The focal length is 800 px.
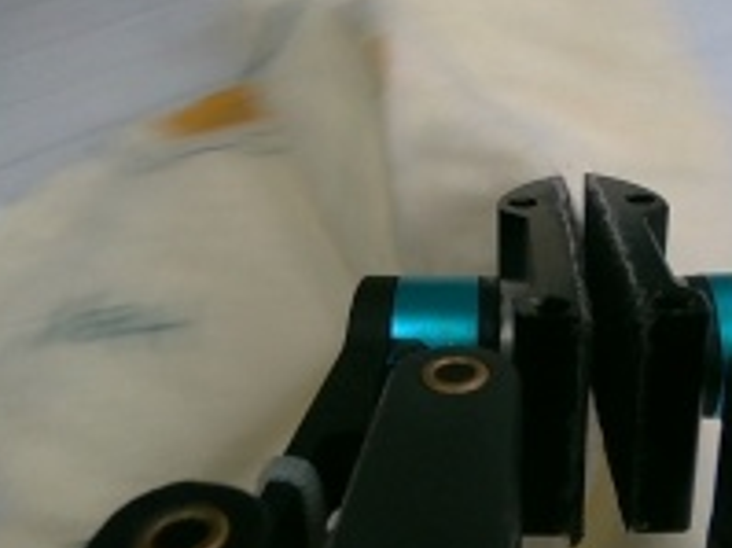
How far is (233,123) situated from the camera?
8.41 inches

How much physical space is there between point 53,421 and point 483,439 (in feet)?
0.428

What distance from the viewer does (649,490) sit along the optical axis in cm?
7.9

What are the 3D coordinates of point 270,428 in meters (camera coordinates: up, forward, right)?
(-0.030, 0.166, -0.018)

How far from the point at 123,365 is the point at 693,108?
15.7 centimetres

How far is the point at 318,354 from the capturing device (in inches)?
6.85

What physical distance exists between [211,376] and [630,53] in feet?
0.481

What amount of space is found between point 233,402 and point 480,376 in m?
0.108

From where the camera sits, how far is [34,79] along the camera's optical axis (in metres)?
0.227

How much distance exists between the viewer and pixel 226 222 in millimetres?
195

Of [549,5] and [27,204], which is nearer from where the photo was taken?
[27,204]

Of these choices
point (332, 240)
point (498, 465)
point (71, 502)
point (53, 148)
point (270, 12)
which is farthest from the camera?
point (270, 12)

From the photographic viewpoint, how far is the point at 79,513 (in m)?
0.160

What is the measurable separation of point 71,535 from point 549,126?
0.141 meters

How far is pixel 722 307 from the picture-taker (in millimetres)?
78

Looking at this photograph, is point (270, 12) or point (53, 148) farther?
point (270, 12)

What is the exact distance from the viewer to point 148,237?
194mm

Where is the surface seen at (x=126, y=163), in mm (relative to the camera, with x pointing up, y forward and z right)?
(28, 207, -58)

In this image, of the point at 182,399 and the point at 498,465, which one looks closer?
the point at 498,465

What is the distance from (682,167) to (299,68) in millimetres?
104

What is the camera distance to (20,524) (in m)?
0.159

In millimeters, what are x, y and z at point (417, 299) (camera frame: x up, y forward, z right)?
(-3, 84, 6)

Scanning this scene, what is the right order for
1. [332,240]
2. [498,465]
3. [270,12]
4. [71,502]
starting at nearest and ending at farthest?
[498,465] < [71,502] < [332,240] < [270,12]
